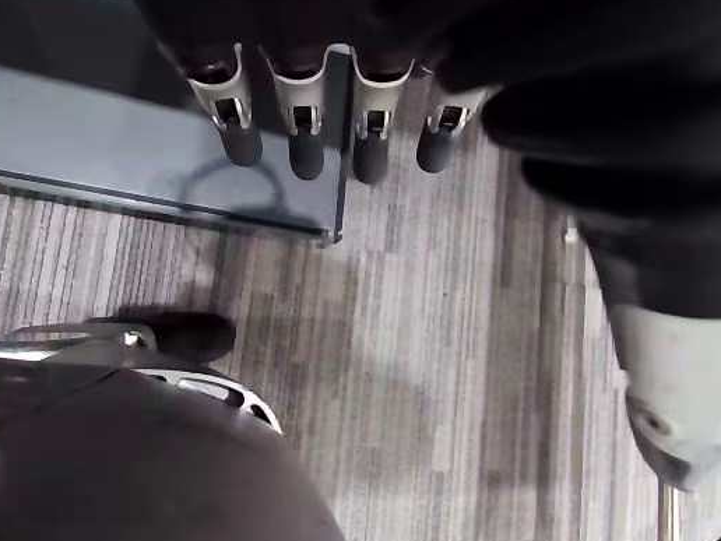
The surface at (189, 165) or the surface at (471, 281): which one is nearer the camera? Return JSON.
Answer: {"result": "surface at (189, 165)"}
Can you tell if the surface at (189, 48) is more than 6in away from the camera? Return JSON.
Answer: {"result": false}
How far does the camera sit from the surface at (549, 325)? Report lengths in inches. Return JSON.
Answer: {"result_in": 30.6}
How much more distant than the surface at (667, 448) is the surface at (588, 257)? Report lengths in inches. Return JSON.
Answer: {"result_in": 28.3}
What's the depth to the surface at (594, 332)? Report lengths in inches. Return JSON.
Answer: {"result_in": 32.2}
